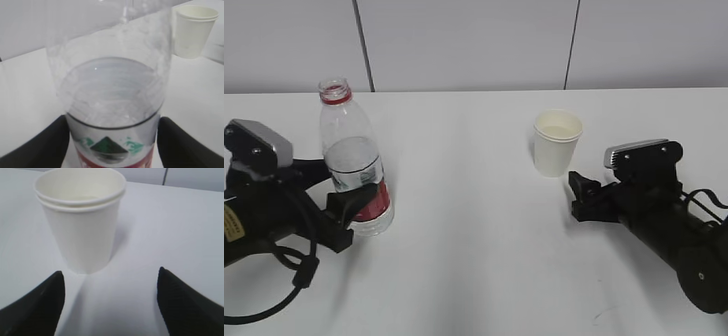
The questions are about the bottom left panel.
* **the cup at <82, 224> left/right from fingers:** 0.8 inches to the left
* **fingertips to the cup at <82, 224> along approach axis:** 1.1 inches
